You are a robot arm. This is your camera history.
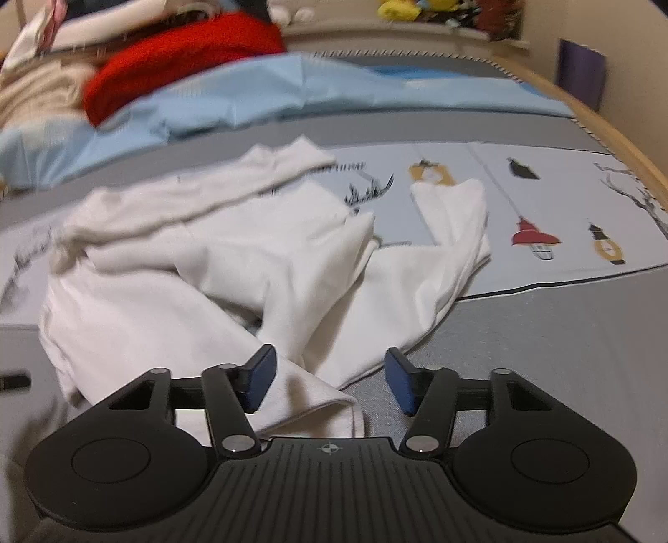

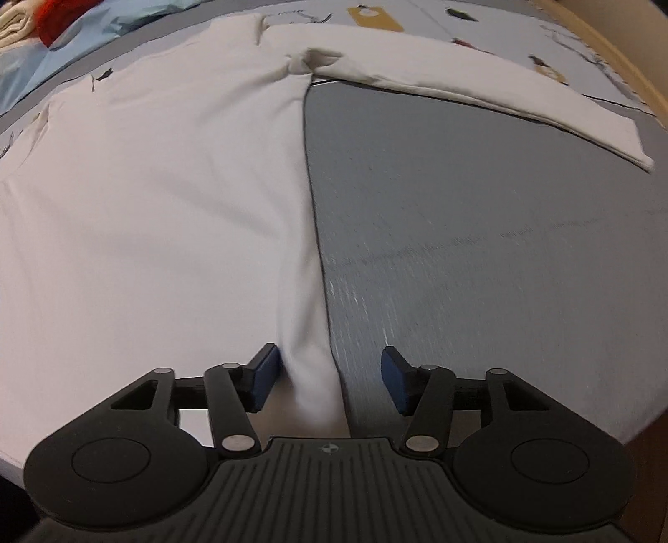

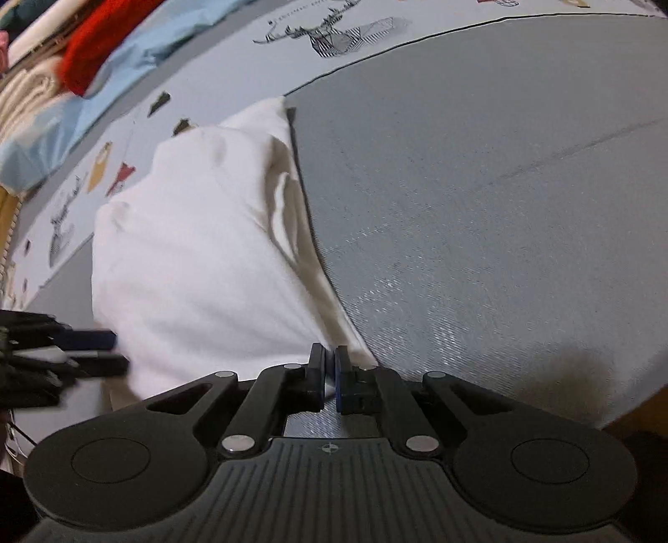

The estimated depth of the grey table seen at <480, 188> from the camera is 190 millimetres.
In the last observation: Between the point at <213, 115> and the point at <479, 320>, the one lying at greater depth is the point at <213, 115>.
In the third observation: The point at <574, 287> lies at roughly 150 millimetres from the camera.
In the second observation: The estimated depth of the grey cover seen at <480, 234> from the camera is 198 millimetres.
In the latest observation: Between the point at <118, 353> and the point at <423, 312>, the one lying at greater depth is the point at <118, 353>.
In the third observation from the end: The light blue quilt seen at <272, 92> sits 560 millimetres from the camera.
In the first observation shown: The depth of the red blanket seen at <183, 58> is 525 millimetres.
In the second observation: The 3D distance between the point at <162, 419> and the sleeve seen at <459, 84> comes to 367 millimetres.
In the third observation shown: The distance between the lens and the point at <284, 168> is 229 millimetres.
